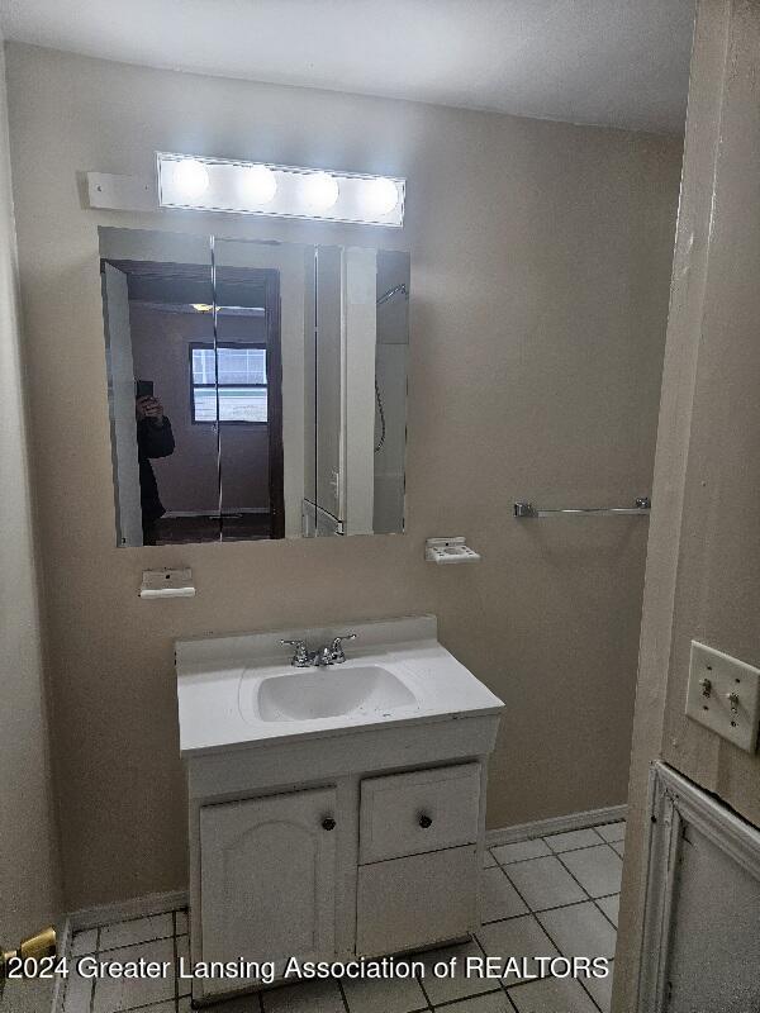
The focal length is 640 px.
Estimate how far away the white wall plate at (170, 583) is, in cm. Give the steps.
Edges: (139, 586), (194, 583)
Real size ≈ 14.7 cm
Apparent size = √((194 − 139)² + (586 − 583)²) = 55 px
Distance from the camera = focal length × real size / apparent size = 640 × 14.7 / 55 = 171.1 cm
